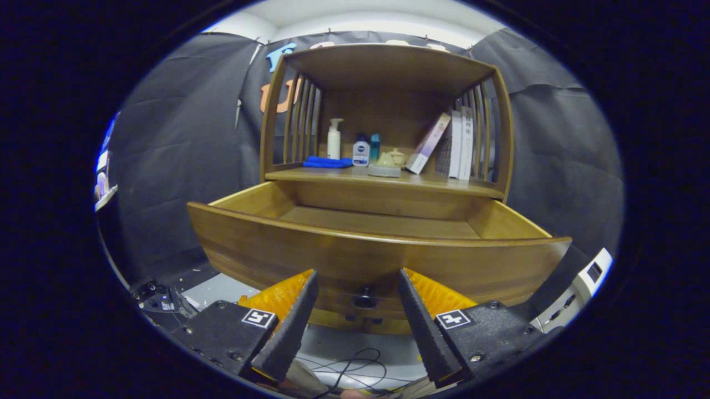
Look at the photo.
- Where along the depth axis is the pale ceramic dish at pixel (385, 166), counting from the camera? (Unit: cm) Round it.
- 38cm
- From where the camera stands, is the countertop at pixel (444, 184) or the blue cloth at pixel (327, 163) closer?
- The countertop
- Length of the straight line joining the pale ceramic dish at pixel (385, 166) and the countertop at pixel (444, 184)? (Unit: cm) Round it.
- 14cm
